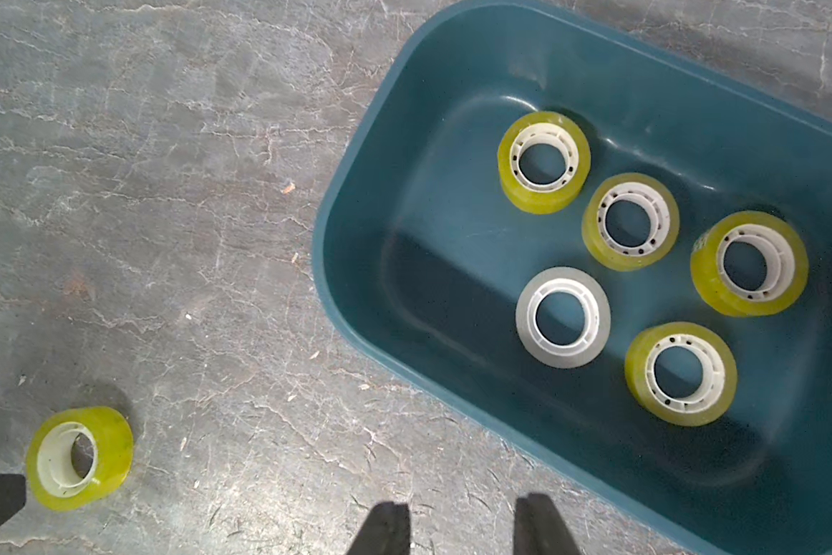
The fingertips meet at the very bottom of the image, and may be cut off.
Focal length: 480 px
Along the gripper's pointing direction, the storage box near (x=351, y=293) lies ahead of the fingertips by 5.4 in.
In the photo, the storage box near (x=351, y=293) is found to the left of the gripper.
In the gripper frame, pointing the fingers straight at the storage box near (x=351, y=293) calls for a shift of 2.1 in left and 1.0 in down.
